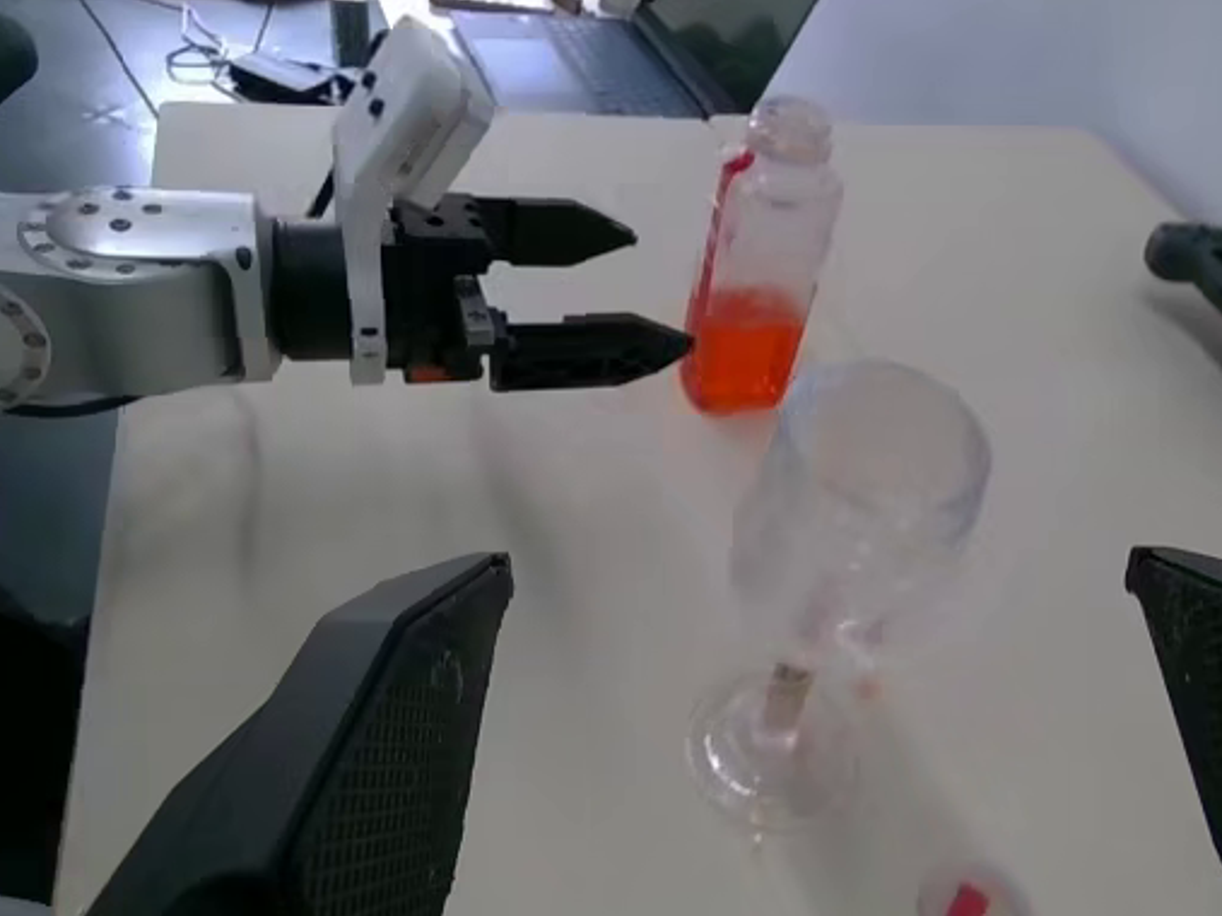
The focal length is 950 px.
The bottle near (779, 189), length end to end? No need to be exact. Don't use digits.
=> six inches
